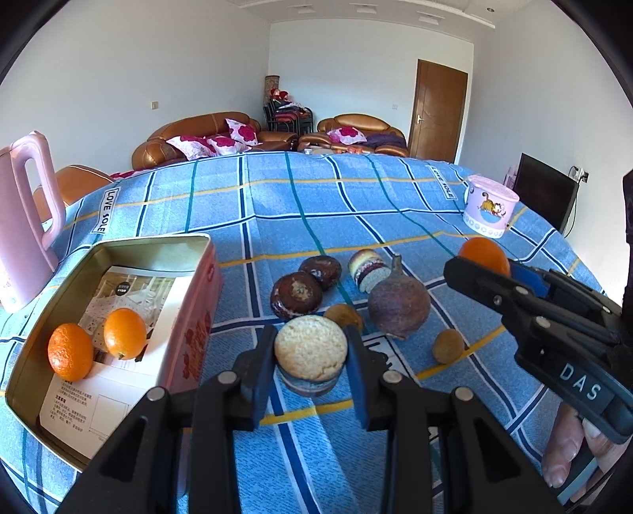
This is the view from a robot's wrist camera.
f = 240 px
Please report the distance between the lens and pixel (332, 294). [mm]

Close to 209 millimeters.

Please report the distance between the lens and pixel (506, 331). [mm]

Close to 170 millimeters.

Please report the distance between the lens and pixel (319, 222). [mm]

Close to 306 millimeters.

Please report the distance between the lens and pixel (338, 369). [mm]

Close to 97 millimeters.

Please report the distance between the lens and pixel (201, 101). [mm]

Close to 2268 millimeters.

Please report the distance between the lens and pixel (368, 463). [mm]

Close to 100 millimeters.

